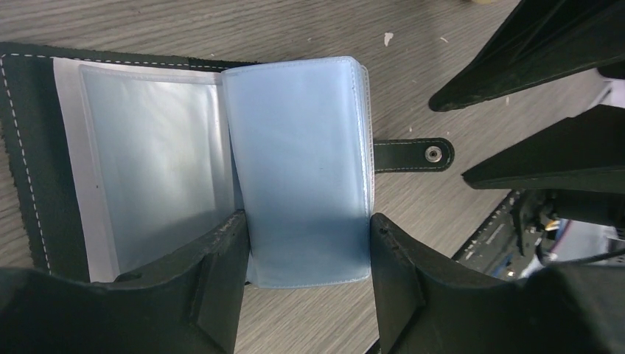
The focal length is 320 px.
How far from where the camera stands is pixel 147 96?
113 mm

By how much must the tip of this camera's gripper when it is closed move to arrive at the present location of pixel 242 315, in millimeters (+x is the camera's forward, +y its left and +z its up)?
(9, 33, -50)

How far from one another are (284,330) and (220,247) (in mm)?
100

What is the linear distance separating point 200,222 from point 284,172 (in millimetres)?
41

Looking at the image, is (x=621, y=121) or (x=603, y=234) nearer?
(x=621, y=121)

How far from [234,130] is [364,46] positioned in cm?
10.5

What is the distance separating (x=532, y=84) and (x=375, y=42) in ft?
0.318

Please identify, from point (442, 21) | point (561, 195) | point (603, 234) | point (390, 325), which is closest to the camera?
point (390, 325)

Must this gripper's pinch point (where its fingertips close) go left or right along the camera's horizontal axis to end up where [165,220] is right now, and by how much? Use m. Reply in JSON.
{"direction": "left", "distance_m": 0.054}

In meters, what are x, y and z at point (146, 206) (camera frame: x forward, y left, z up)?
(0.118, 0.062, -0.010)

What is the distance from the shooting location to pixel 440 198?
25.7cm

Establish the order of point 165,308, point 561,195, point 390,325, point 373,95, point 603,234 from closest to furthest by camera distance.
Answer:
point 165,308
point 390,325
point 373,95
point 561,195
point 603,234

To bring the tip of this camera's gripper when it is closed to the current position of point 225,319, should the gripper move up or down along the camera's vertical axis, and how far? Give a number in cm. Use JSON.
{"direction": "down", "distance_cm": 2.8}

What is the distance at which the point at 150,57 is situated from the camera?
0.389 ft

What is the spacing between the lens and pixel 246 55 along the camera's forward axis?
0.475 feet

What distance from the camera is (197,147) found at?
126mm

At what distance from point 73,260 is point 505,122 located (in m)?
0.356

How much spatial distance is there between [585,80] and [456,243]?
1.266 ft

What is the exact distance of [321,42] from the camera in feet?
0.556

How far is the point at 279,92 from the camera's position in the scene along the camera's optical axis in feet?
0.406

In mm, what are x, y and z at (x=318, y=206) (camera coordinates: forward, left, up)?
(131, -3, -11)

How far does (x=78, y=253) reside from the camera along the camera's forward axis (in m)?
0.106

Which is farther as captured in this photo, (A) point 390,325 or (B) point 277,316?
(B) point 277,316

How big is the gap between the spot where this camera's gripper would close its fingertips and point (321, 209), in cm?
2.0

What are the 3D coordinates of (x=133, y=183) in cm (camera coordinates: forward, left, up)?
(11.4, 6.4, -0.1)

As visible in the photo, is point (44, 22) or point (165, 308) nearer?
point (165, 308)

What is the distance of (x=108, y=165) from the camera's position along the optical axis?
10.8 cm
